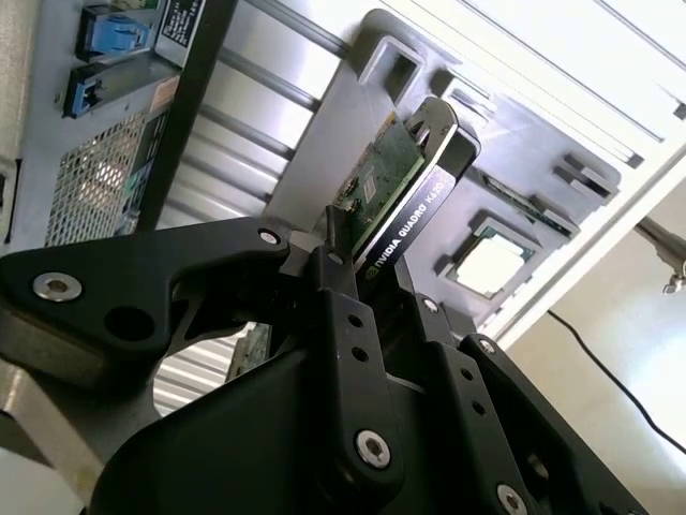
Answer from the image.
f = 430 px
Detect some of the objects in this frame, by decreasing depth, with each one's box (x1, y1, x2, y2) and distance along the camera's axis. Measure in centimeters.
cpu processor: [445, 217, 540, 299]; 32.7 cm
grey plastic tray: [265, 11, 620, 325]; 25.8 cm

